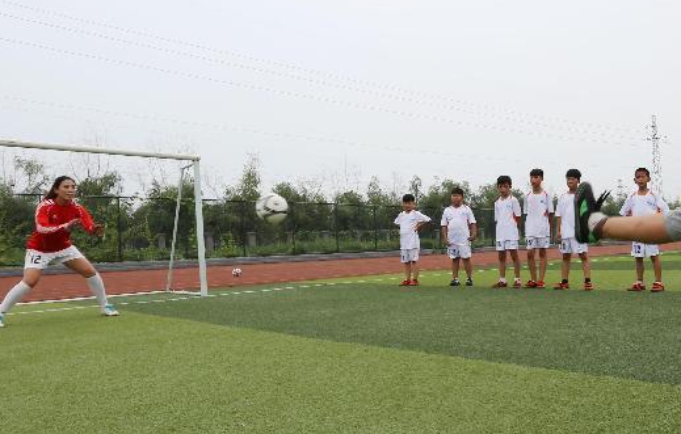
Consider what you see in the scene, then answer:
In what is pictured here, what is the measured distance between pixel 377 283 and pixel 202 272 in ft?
11.6

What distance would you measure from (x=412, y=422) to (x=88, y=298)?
33.1 feet

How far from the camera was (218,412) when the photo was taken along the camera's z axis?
3.42 metres

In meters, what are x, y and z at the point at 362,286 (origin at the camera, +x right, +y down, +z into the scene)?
(0.48, 1.40, 12.01)

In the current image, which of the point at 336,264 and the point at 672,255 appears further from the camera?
the point at 336,264

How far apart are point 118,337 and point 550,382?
4.59 m

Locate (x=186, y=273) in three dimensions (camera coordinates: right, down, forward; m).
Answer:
(-4.78, 1.83, 19.97)

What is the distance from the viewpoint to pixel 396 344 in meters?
5.21

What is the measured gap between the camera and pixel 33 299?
1241 cm

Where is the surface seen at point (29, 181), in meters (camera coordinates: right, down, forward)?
(-10.82, -1.20, 23.11)

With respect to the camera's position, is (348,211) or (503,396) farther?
(348,211)

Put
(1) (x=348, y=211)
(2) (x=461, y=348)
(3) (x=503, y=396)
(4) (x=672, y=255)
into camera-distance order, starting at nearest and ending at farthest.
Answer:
(3) (x=503, y=396)
(2) (x=461, y=348)
(4) (x=672, y=255)
(1) (x=348, y=211)

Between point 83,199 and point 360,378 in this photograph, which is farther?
point 83,199

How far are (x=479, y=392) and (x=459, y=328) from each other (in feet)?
8.18

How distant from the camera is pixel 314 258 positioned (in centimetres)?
2680

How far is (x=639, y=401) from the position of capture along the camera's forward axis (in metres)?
3.03

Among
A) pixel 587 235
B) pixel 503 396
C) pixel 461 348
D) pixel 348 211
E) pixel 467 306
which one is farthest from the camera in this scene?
pixel 348 211

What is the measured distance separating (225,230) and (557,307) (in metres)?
19.7

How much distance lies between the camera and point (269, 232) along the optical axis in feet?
88.2

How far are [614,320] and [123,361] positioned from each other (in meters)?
4.61

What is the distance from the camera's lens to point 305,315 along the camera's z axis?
7.54 m

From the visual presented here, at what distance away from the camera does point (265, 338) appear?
591cm

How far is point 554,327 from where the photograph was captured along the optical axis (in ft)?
18.6
